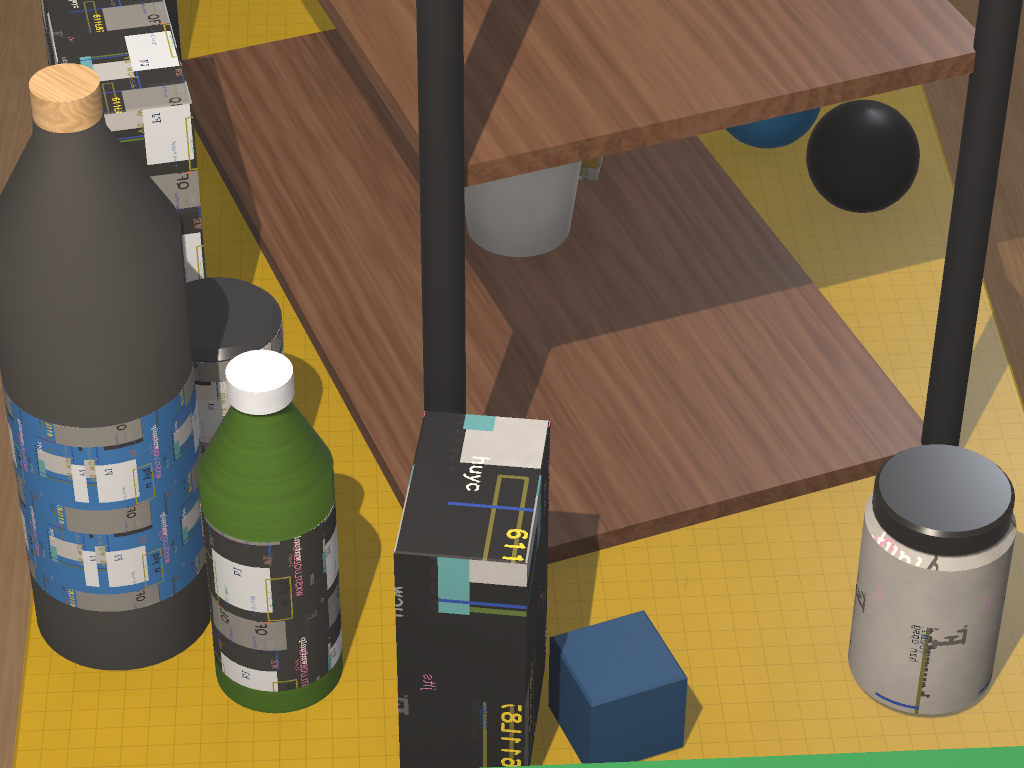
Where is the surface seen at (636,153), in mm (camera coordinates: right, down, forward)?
(75, -139, 1655)

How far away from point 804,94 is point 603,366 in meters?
0.276

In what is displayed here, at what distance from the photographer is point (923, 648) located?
127.8cm

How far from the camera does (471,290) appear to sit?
1550 mm

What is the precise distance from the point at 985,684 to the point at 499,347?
1.138ft

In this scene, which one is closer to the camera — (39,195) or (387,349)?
(39,195)

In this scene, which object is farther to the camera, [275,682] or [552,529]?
[552,529]

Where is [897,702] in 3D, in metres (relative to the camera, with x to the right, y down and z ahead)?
(0.183, 0.152, 1.305)

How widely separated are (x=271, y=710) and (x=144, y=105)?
0.302 metres

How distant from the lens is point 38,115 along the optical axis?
116.7 centimetres

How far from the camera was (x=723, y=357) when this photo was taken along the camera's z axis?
1.505 metres

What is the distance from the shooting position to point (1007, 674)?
1335 mm

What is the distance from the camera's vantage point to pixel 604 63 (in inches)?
50.47

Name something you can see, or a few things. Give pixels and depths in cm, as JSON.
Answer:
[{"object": "bottle", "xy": [100, 388], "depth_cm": 122.1}, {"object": "ball", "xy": [862, 156], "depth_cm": 158.3}]

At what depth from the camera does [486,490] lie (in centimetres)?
120.3

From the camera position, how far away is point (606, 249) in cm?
158.0

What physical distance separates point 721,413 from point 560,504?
0.114 metres
